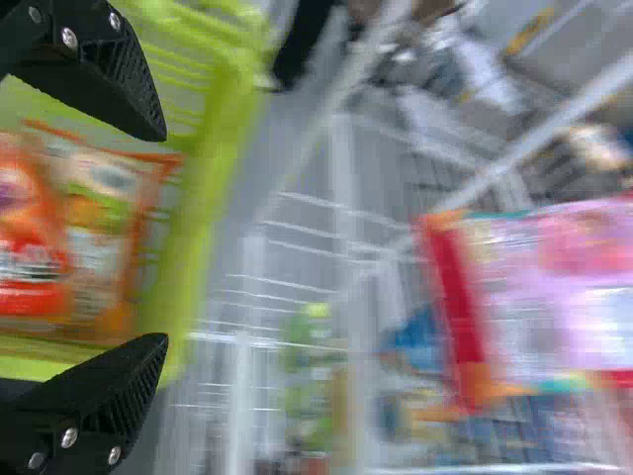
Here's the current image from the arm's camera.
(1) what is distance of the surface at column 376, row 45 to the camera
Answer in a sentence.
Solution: From where the picture was taken, the surface at column 376, row 45 is about 356 millimetres away.
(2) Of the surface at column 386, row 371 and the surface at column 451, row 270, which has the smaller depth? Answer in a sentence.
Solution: For the surface at column 386, row 371 versus the surface at column 451, row 270, closer to the camera is the surface at column 451, row 270.
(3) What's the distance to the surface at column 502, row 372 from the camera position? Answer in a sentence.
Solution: The distance between the lens and the surface at column 502, row 372 is 282 millimetres.
